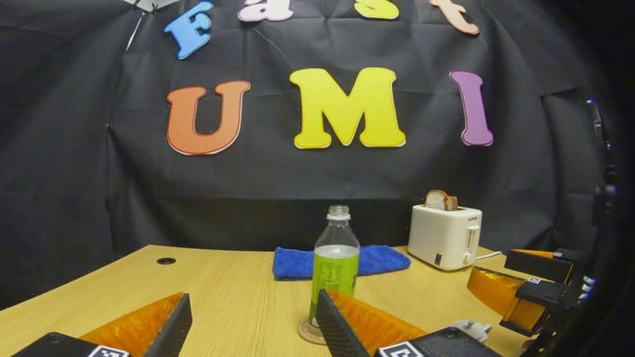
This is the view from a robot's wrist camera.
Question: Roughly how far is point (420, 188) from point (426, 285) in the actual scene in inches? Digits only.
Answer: 13.8

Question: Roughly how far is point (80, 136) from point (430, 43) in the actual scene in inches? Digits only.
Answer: 51.8

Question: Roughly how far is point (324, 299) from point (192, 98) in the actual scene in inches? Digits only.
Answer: 32.8

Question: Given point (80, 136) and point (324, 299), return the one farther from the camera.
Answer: point (80, 136)

